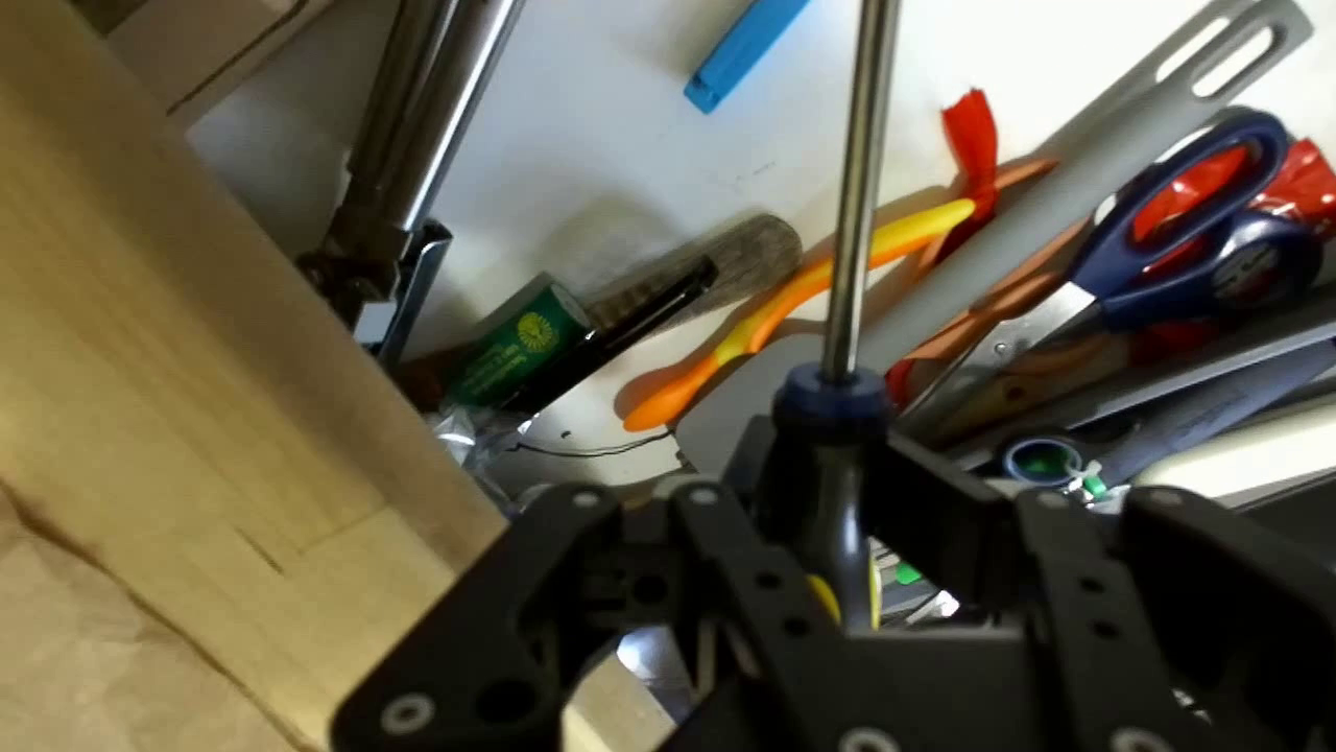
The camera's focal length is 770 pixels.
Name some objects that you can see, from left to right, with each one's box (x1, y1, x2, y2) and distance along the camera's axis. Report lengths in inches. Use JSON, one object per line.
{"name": "metal tongs", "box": [297, 0, 524, 368], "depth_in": 11.3}
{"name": "green cylinder", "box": [446, 283, 594, 406], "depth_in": 12.0}
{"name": "black pen", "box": [497, 258, 718, 414], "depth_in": 12.1}
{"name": "orange yellow plastic tool", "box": [623, 199, 975, 431], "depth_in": 10.8}
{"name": "gray plastic spatula", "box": [675, 0, 1312, 473], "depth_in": 9.8}
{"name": "blue plastic clip", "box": [685, 0, 809, 114], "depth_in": 10.4}
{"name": "blue handled scissors", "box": [897, 113, 1321, 437], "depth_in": 10.5}

